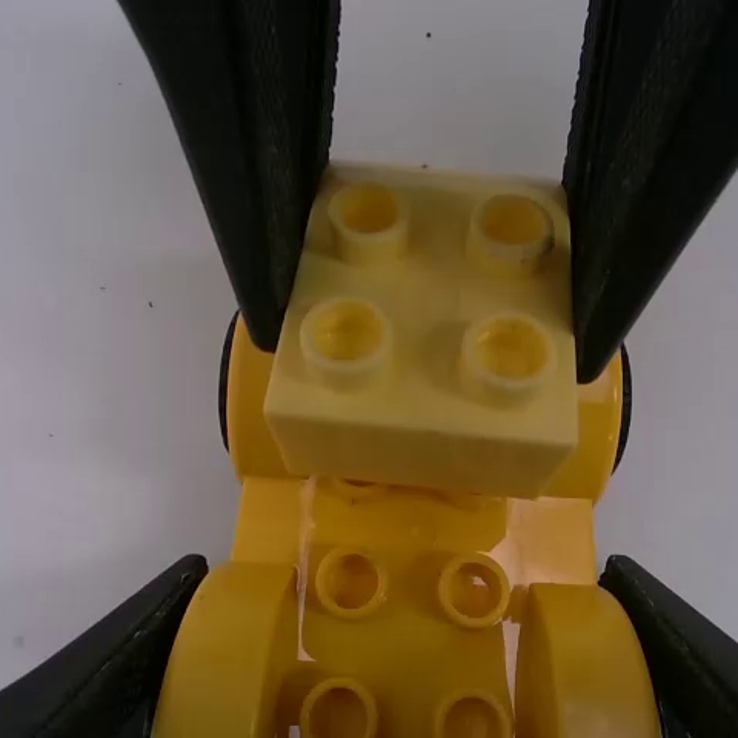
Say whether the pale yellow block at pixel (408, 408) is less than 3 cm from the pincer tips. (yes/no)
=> no
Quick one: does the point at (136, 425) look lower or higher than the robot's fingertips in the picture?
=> higher
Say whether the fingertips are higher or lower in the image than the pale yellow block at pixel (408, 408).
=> lower
